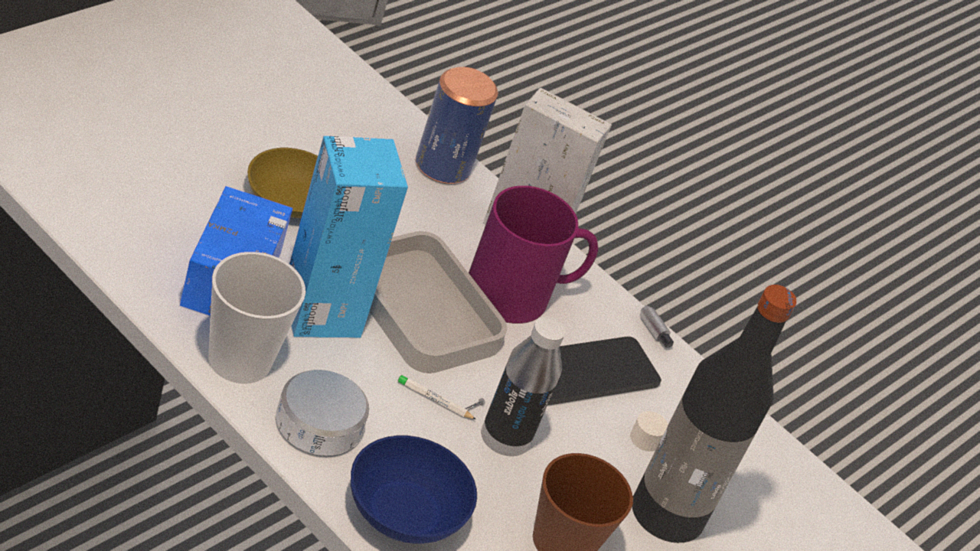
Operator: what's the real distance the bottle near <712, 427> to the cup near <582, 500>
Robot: 16 centimetres
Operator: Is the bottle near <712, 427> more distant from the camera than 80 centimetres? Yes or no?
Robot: yes
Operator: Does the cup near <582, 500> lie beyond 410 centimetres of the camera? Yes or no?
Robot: no
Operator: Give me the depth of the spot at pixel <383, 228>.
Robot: 176 centimetres
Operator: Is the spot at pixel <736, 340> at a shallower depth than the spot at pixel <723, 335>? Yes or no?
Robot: yes
